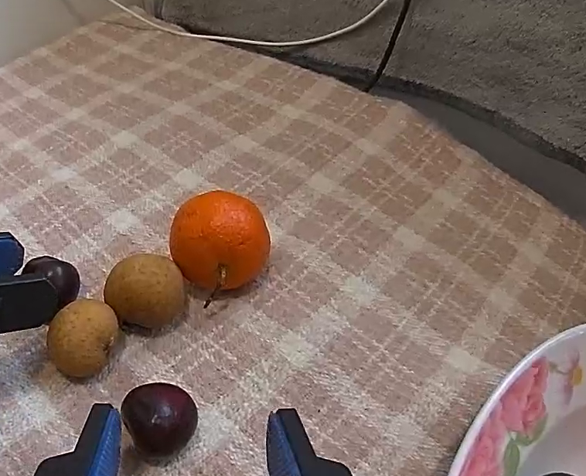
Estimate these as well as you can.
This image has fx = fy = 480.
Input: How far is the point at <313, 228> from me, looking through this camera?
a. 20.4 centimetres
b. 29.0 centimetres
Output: a.
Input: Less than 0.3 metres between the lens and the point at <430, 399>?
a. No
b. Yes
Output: b.
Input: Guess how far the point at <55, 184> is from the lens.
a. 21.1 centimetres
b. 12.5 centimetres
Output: a.
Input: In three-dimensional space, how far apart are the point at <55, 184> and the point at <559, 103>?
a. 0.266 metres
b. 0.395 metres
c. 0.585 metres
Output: a.
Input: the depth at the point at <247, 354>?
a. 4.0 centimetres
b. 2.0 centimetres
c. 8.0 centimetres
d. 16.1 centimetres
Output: d.
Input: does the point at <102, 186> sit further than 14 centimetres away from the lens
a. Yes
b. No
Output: a.
